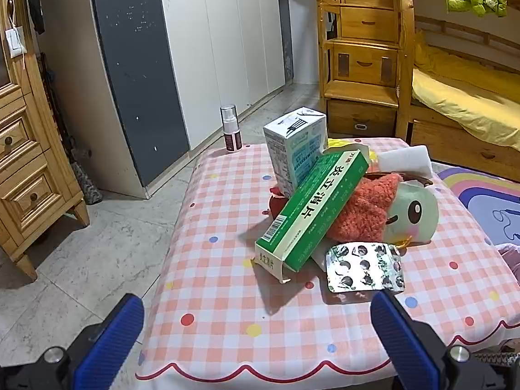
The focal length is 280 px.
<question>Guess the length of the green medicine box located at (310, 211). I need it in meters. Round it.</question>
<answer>0.16 m</answer>
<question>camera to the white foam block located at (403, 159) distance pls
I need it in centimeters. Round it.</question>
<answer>31 cm</answer>
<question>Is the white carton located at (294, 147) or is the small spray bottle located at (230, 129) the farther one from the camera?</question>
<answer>The small spray bottle</answer>
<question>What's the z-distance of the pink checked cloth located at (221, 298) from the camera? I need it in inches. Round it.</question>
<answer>12 in</answer>
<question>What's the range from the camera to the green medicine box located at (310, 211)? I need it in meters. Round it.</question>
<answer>0.27 m</answer>
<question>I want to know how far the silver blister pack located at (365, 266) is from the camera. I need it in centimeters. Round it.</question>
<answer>28 cm</answer>
